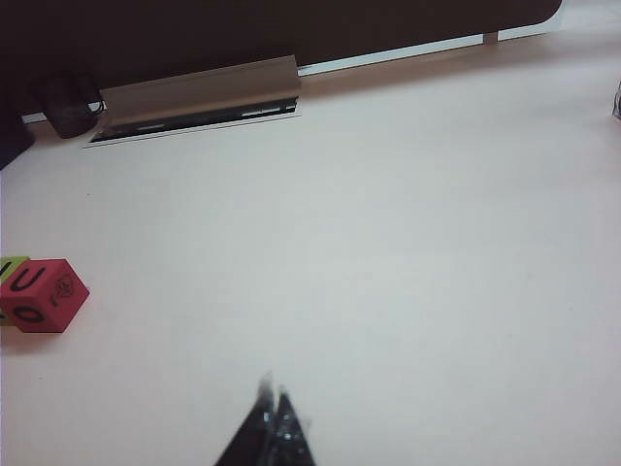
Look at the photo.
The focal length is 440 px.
Given the point at (284,98) and the point at (544,293), return the one farther from the camera.
the point at (284,98)

What's the z-distance of the point at (395,434) from the camera?
approx. 293 millimeters

Less than 1500 millimeters from the camera: is that where the point at (102,157) is? Answer yes or no.
yes

Determine the distance from the point at (456,41) to the point at (102,157).
approx. 615 millimeters

camera to the point at (456,41) distance pls
approx. 743 millimeters

What is the distance between the camera and the point at (172,190)?
approx. 593 millimeters

